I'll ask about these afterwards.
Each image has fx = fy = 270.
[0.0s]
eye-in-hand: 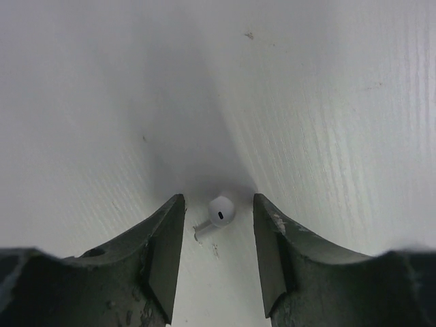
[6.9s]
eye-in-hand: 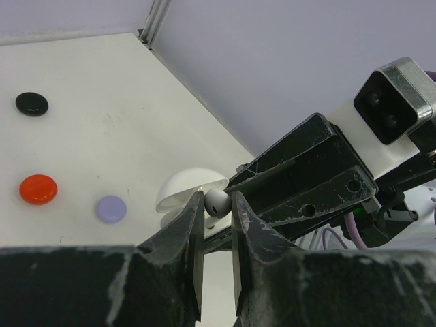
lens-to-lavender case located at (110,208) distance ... 45 cm
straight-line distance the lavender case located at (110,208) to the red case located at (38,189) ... 11 cm
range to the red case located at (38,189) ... 40 cm
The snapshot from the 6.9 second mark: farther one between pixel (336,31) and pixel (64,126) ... Pixel (336,31)
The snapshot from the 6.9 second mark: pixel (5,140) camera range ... 43 cm
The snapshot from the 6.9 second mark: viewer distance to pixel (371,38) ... 56 cm
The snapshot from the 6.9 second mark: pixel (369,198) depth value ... 18 cm
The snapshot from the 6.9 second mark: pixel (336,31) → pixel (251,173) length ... 56 cm
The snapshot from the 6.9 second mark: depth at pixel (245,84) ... 76 cm
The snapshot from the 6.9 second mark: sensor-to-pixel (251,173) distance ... 19 cm
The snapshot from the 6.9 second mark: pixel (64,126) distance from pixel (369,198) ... 52 cm
